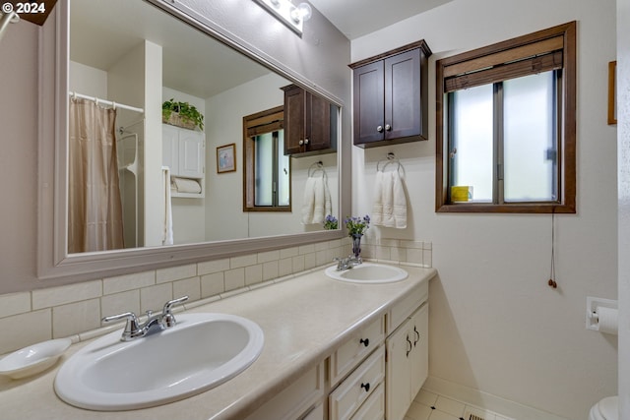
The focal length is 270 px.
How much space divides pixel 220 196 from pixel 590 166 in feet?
5.99

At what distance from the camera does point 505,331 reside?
157 cm

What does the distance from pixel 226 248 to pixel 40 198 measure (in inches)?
24.6

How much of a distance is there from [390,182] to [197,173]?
1.25m

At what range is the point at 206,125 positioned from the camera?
1217 mm

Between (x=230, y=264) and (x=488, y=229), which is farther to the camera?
(x=488, y=229)

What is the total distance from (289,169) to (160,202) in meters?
0.78

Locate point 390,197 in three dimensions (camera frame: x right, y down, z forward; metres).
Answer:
(0.52, -0.09, 1.87)

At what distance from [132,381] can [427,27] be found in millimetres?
2365

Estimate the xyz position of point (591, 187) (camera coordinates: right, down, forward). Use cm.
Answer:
(138, -11, 135)

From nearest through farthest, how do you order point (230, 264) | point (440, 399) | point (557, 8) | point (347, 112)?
point (230, 264) < point (557, 8) < point (440, 399) < point (347, 112)

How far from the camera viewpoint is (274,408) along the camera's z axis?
671 millimetres

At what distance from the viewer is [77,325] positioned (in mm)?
782

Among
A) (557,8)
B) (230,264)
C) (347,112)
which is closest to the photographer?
(230,264)

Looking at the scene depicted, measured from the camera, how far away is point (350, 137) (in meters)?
2.13

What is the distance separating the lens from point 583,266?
138cm

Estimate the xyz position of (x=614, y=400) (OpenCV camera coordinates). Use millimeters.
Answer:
(1245, 793, 1120)

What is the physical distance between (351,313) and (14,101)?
1177 mm

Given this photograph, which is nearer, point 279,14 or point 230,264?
point 230,264

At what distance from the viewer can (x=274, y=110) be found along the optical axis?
1530 mm

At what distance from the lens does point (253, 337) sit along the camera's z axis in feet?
2.61

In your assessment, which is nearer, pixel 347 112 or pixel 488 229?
pixel 488 229

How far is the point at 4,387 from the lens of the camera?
581 millimetres
